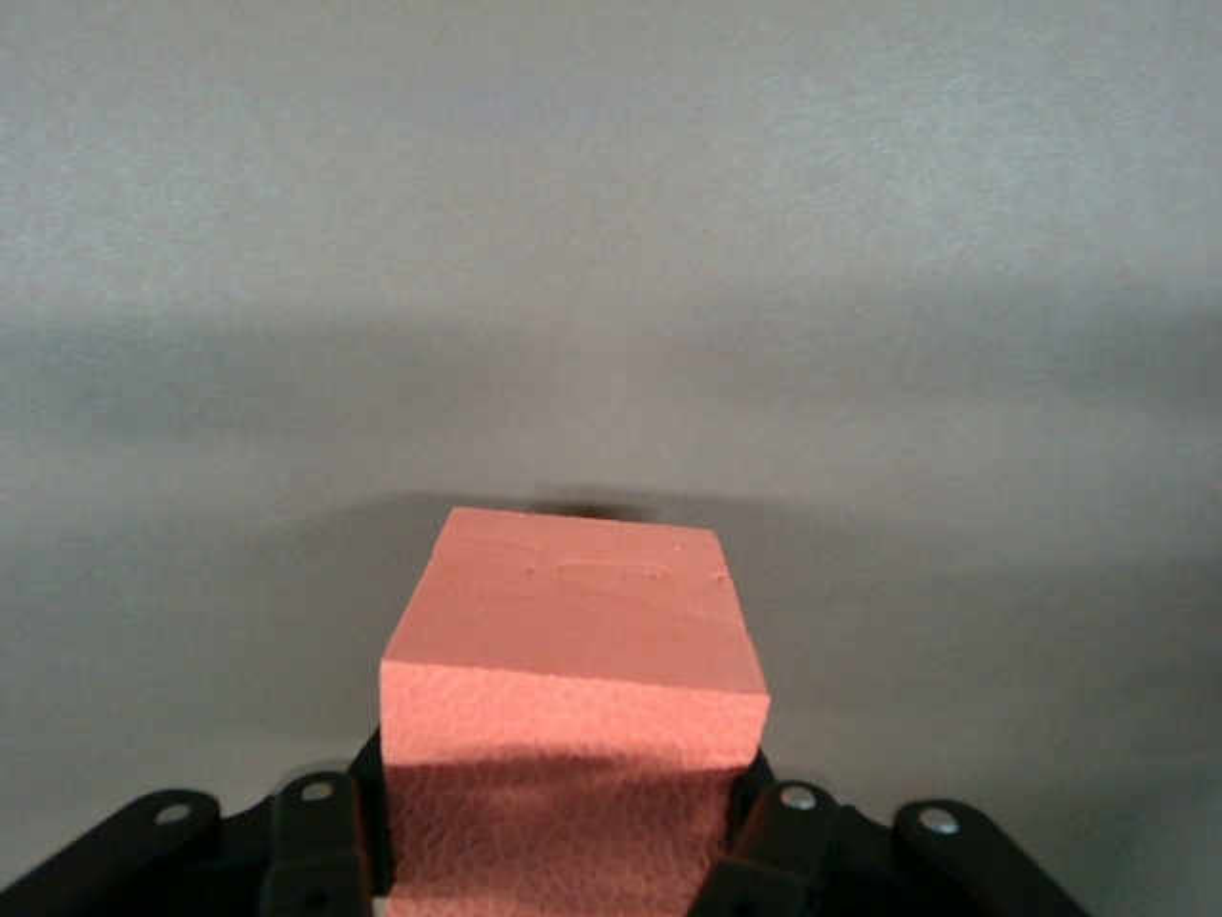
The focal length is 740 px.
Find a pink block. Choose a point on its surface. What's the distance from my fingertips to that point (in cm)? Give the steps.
Where the fingertips would meet: at (570, 746), depth ≈ 16.4 cm
Pink block: at (575, 696), depth ≈ 11.1 cm
Ahead = object depth - fingertip depth = 11.1 - 16.4 = -5.3 cm
Right of the fingertips ≈ 0.4 cm
Down from the fingertips ≈ -2.8 cm
Distance = √(ahead² + right² + down²) = √((-5.3)² + 0.4² + (-2.8)²) = 6.0 cm
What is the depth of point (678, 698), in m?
0.11
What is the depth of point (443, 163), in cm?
17.6
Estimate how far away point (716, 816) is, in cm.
12.0
